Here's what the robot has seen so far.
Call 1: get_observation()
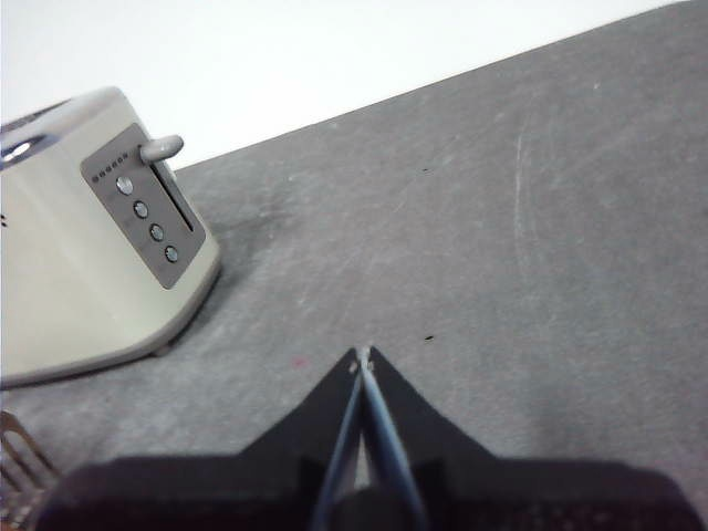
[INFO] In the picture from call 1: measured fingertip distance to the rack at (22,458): 34 cm
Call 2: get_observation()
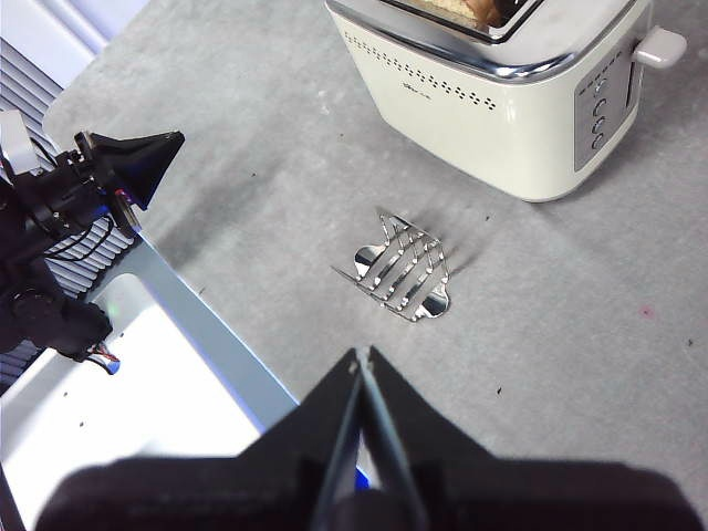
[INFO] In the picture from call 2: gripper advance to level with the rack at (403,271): 35 cm
